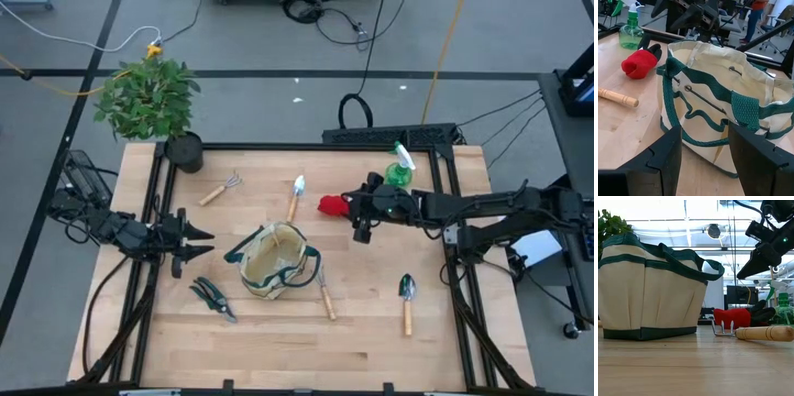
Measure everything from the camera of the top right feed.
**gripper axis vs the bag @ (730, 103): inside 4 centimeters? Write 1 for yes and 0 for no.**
1

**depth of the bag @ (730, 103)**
14.6 centimeters

